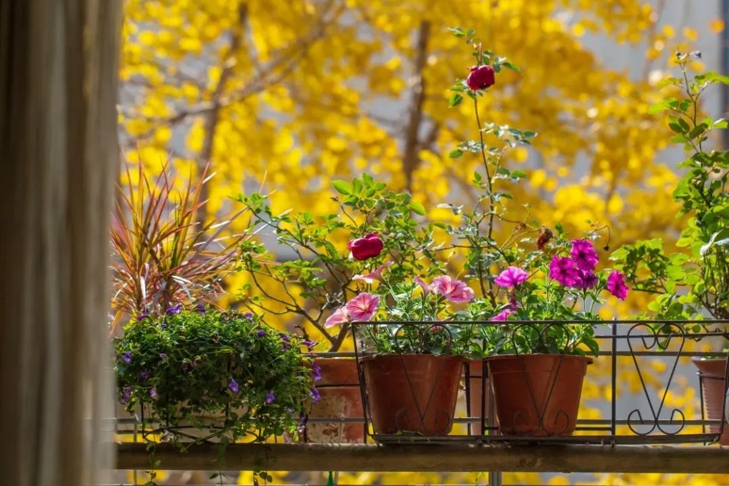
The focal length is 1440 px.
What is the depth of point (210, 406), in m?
2.226
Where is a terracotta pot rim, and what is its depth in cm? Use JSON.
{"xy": [538, 354], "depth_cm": 222.5}
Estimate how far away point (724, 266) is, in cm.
245.5
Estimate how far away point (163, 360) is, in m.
2.228
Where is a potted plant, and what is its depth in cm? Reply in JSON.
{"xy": [522, 279], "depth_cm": 236.6}
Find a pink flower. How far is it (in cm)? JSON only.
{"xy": [452, 289], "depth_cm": 235.6}
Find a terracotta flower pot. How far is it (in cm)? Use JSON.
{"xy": [536, 393], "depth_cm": 222.2}
